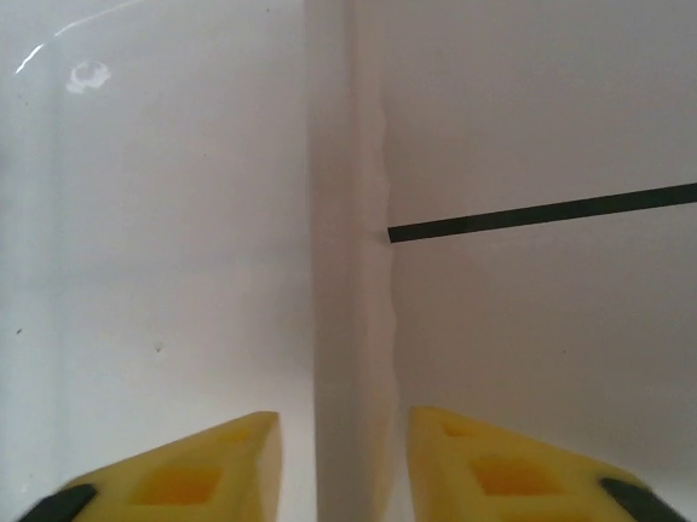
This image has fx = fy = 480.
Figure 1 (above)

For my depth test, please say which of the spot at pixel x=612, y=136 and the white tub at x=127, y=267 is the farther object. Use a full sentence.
Measured from the camera, the farther of the spot at pixel x=612, y=136 and the white tub at x=127, y=267 is the white tub at x=127, y=267.
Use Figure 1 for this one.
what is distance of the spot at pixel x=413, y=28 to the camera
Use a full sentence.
The range from the camera to the spot at pixel x=413, y=28 is 0.121 m.
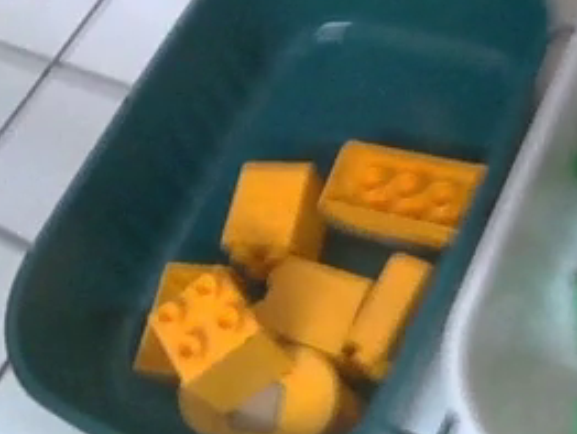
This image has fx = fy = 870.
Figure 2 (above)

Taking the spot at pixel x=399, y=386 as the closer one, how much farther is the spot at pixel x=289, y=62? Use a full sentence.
The depth offset of the spot at pixel x=289, y=62 relative to the spot at pixel x=399, y=386 is 0.162 m.
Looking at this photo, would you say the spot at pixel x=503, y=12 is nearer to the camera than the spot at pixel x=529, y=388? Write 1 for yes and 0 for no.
0
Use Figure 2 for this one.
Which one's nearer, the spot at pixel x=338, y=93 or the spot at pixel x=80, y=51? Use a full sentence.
Between the spot at pixel x=338, y=93 and the spot at pixel x=80, y=51, the lens is nearest to the spot at pixel x=338, y=93.
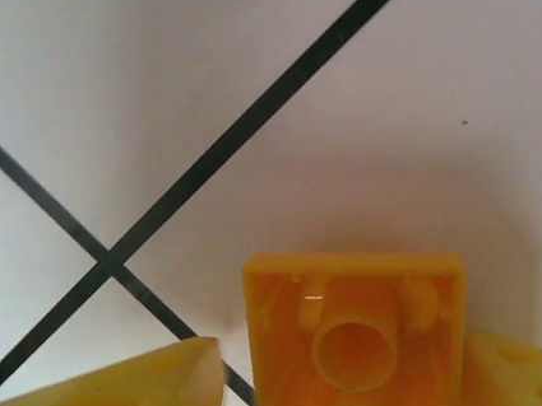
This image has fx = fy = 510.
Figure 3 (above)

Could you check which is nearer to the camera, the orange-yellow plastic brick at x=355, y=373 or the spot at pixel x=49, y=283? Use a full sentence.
Between the orange-yellow plastic brick at x=355, y=373 and the spot at pixel x=49, y=283, the one that comes first in depth is the orange-yellow plastic brick at x=355, y=373.
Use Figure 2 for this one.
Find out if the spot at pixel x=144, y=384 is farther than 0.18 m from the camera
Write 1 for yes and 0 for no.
1
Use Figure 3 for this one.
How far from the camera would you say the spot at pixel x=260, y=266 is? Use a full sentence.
The camera's distance to the spot at pixel x=260, y=266 comes out to 0.077 m.
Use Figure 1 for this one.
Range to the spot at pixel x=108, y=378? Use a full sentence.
From the lens, the spot at pixel x=108, y=378 is about 0.142 m away.
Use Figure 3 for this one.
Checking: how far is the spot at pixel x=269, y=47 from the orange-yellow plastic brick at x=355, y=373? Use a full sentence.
A straight line from the spot at pixel x=269, y=47 to the orange-yellow plastic brick at x=355, y=373 would be 0.055 m long.
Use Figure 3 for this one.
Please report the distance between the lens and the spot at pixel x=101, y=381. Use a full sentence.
The spot at pixel x=101, y=381 has a depth from the camera of 0.077 m.
